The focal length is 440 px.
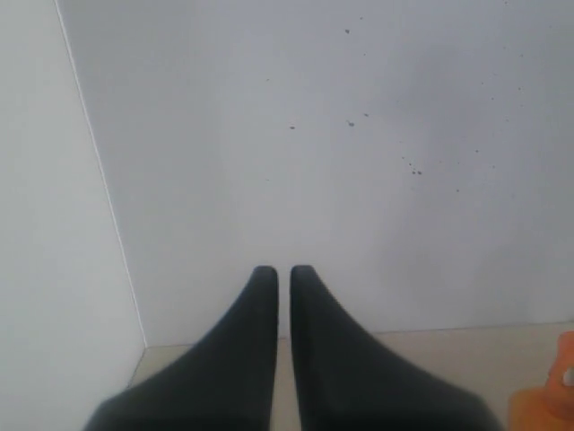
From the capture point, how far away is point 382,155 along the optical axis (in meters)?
0.690

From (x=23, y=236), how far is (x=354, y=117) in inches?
18.60

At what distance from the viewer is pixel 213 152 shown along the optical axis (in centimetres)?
69.7

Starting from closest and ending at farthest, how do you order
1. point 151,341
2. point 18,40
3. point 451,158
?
point 18,40 → point 451,158 → point 151,341

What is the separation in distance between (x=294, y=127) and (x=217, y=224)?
0.212m

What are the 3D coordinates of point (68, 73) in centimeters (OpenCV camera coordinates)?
(-31.9, -18.0, 65.8)

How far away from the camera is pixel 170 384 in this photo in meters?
0.061

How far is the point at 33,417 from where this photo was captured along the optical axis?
0.532 metres

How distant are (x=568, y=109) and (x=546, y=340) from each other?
0.386 m

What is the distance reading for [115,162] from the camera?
2.327 ft

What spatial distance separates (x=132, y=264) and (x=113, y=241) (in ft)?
0.187

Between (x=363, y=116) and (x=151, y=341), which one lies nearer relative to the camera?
(x=363, y=116)

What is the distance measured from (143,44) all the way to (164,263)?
36.6 centimetres

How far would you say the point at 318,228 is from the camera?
29.26 inches

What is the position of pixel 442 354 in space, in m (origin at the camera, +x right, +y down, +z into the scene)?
(0.266, 0.268, 0.751)

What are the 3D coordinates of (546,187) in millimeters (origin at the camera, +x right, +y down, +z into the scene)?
(412, -13, 702)

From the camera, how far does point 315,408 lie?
60 millimetres

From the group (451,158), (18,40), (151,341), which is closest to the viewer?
(18,40)

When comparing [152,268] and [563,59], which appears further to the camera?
[152,268]

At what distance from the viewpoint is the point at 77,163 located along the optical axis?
66.8 centimetres

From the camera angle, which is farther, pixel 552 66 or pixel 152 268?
pixel 152 268

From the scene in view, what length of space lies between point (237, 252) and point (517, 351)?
1.629 feet

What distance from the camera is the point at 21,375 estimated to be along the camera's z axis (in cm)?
52.0
